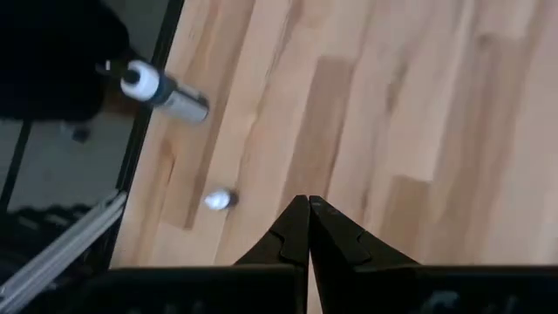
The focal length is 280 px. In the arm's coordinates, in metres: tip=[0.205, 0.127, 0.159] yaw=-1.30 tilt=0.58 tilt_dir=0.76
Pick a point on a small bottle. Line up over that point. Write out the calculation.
Small bottle: at (171, 97)
Spot straight below the gripper: (347, 203)
Offset right in the picture: about -0.152 m
Offset up in the picture: about 0.097 m
Picture right, in the arm's axes = (cos(yaw), sin(yaw)) = (cos(-1.30), sin(-1.30)) = (0.267, -0.964)
Picture up, in the arm's axes = (-sin(yaw), cos(yaw)) = (0.964, 0.267)
Move = offset right * picture right + offset up * picture up = -0.152 * (0.267, -0.964) + 0.097 * (0.964, 0.267) = (0.053, 0.172) m
Target = tip + move = (0.205, 0.127) + (0.053, 0.172) = (0.258, 0.299) m
Distance to move = sqrt(0.053^2 + 0.172^2) = 0.180 m
Lined up to begin with (within 0.02 m)? 0.180 >= 0.02, so no
